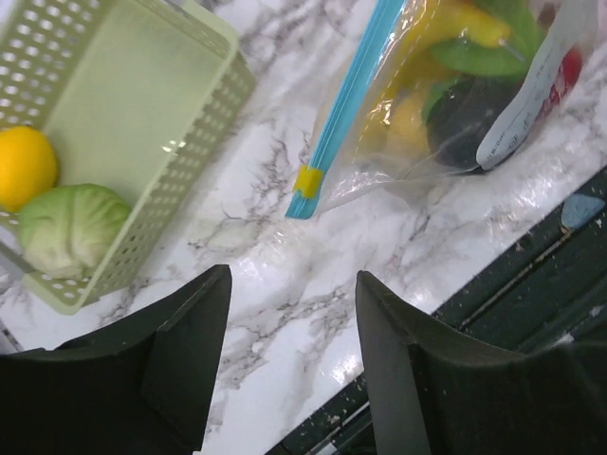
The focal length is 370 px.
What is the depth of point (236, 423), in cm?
39.7
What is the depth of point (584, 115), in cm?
33.3
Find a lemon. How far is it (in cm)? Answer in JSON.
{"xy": [24, 166], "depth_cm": 36.9}
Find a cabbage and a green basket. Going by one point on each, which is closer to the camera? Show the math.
Cabbage: pixel (71, 228), depth ≈ 32.8 cm
Green basket: pixel (143, 105), depth ≈ 40.4 cm
Comparison: 32.8 < 40.4
Answer: cabbage
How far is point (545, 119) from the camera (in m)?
0.250
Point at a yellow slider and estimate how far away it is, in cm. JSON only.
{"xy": [305, 181], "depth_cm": 17.9}
